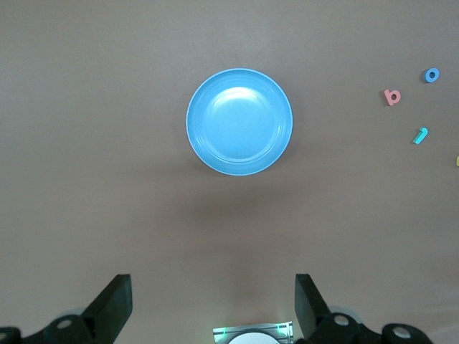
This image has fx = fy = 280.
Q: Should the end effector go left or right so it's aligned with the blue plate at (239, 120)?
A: Right, judging by the image.
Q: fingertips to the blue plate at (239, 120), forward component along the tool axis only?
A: Still 0.380 m.
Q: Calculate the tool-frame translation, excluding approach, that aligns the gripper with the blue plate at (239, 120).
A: The gripper should go 0.025 m to the right and 0.135 m up.
